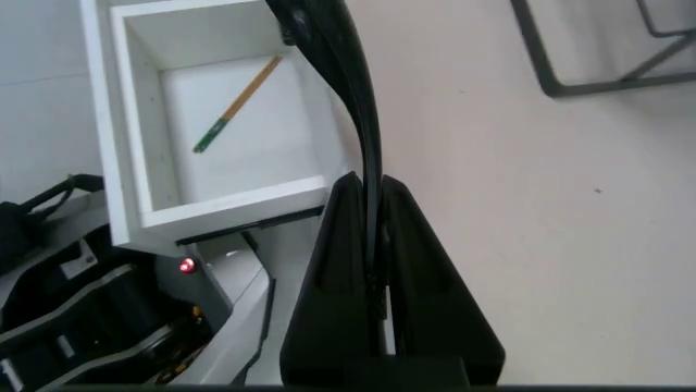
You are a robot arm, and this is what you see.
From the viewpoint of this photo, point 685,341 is 8.5 inches away.
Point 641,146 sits 9.5 inches from the camera.
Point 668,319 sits 8.5 inches from the camera.
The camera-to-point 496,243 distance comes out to 8.2 inches.
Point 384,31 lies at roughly 9.0 inches from the camera.
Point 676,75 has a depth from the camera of 10.1 inches.
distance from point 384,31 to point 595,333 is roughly 8.9 inches
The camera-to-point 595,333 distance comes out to 8.1 inches.
